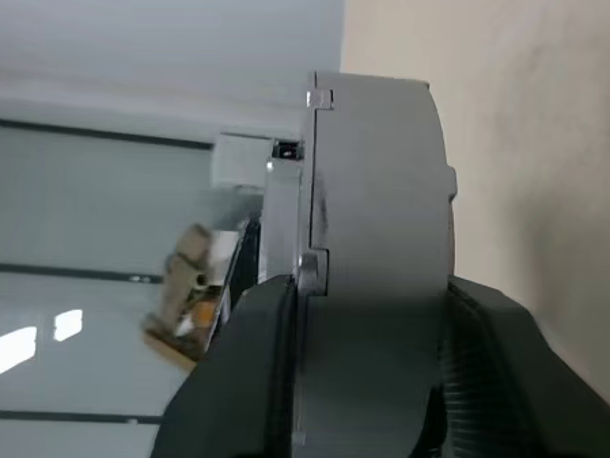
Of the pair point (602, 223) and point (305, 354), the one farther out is point (602, 223).
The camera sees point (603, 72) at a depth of 17.3 centimetres.
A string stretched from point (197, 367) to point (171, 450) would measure 1.1 centimetres.
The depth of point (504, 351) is 7.0 centimetres.
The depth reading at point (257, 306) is 7.8 centimetres.
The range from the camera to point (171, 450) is 6.0 centimetres.
